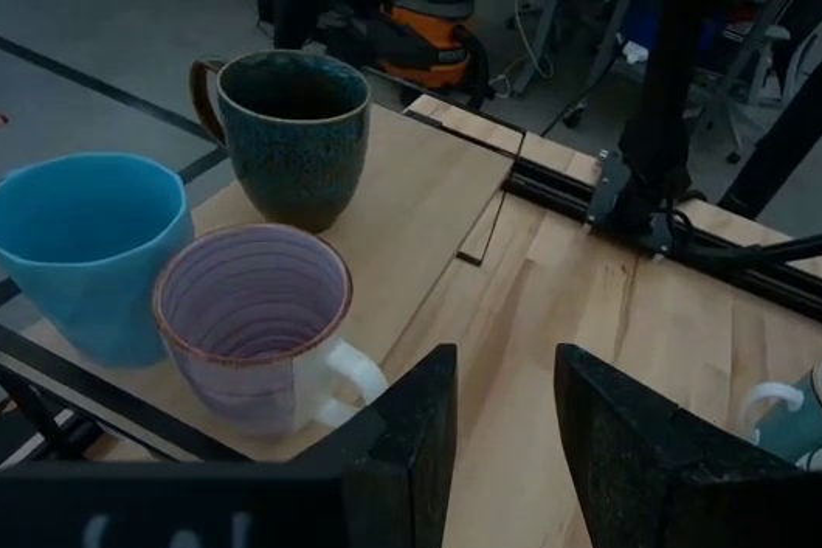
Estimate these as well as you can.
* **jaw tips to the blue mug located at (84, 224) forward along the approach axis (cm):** 18
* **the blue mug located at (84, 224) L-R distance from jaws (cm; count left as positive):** +23
